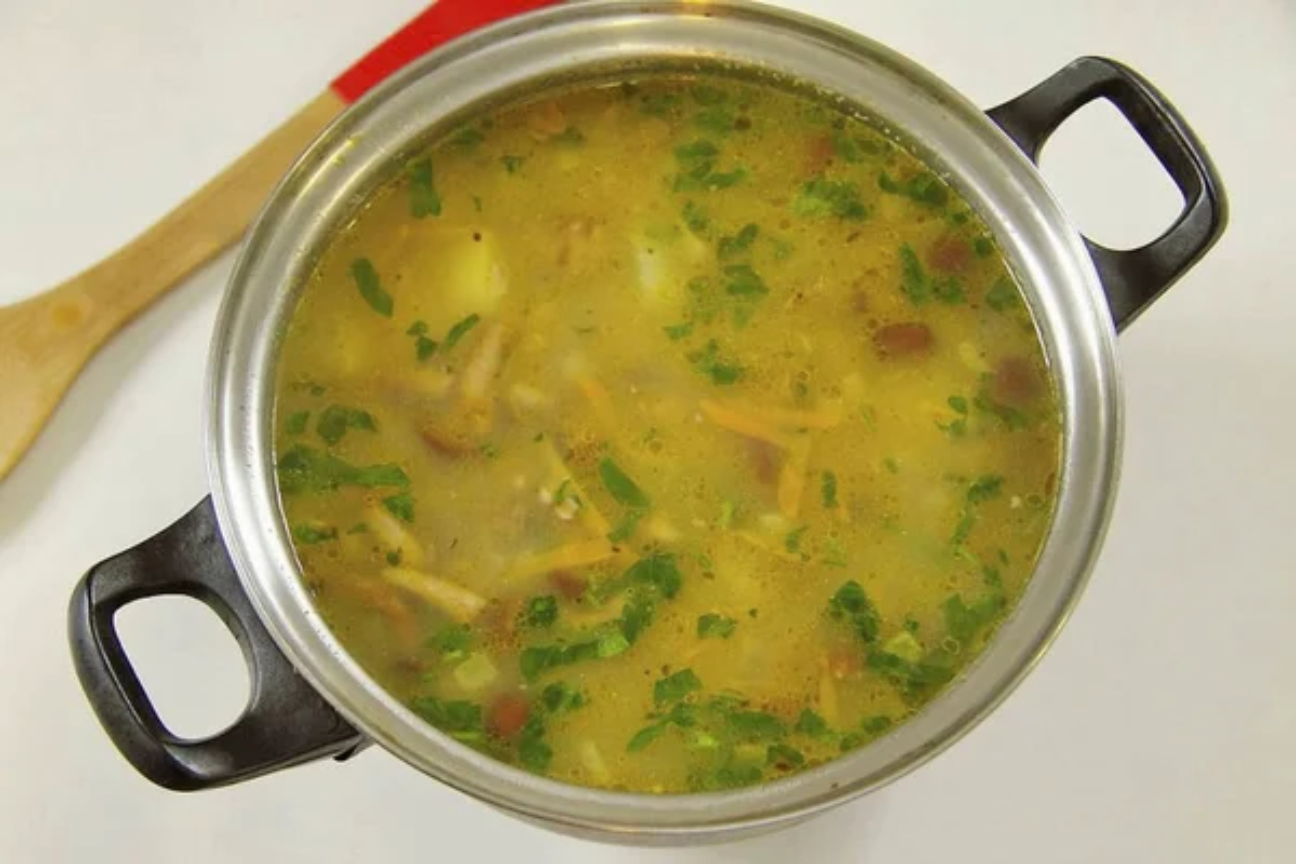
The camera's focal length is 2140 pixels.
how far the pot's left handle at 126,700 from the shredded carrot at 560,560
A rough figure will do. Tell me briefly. Roughly 116 mm.
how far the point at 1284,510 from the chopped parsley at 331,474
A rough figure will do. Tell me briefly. Roughly 292 mm.
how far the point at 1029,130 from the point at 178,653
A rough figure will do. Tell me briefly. Roughly 297 mm.
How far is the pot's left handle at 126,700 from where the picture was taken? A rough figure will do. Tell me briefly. About 535 mm.
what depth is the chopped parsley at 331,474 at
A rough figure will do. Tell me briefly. 567 mm, roughly.
